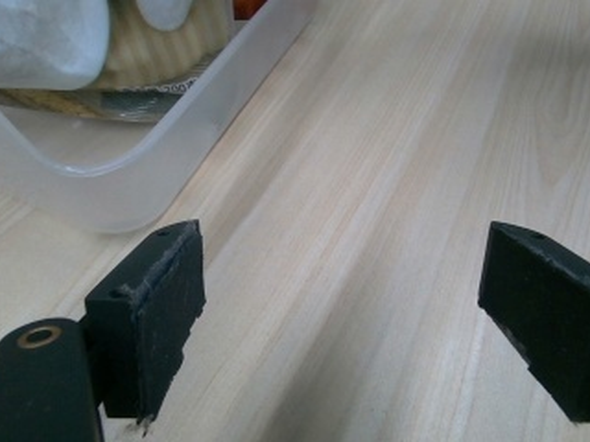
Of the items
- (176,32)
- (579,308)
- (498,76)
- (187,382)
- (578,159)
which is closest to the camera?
(579,308)

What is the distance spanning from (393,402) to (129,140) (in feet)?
0.521

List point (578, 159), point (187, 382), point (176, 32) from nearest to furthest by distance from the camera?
point (187, 382) → point (176, 32) → point (578, 159)

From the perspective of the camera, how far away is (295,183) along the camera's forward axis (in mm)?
184

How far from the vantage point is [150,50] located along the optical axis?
0.548 feet

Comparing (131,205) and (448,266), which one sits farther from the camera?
(448,266)

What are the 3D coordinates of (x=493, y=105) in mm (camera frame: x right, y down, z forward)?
(112, -65, 222)

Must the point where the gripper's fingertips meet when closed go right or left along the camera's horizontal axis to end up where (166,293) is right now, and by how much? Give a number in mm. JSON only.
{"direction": "left", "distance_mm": 35}

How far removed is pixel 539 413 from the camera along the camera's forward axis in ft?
0.459

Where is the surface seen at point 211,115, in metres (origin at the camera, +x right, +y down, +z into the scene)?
(-0.034, -0.044, 0.166)

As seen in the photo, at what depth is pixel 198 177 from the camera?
18.2 centimetres

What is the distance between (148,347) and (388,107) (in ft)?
0.615

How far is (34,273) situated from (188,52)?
4.26 inches

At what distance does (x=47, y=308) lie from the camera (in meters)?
0.147

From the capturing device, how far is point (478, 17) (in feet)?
0.879

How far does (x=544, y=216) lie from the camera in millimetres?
185

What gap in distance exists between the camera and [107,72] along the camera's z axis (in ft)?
0.548

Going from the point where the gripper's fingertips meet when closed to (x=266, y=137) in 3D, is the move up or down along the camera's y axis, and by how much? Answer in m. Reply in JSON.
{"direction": "up", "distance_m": 0.049}

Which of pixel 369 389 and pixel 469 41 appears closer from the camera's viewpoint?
pixel 369 389

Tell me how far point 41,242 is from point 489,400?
0.180 metres

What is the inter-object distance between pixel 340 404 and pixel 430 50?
0.211 meters

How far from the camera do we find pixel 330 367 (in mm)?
144

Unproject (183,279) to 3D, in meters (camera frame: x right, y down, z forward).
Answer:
(-0.021, 0.011, 0.077)

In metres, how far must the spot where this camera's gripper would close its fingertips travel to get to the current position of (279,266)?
0.054

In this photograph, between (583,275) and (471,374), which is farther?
(471,374)

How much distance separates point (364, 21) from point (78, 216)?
20.7cm

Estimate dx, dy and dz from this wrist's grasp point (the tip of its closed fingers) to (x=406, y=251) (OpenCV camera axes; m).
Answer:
(0.034, 0.005, 0.057)
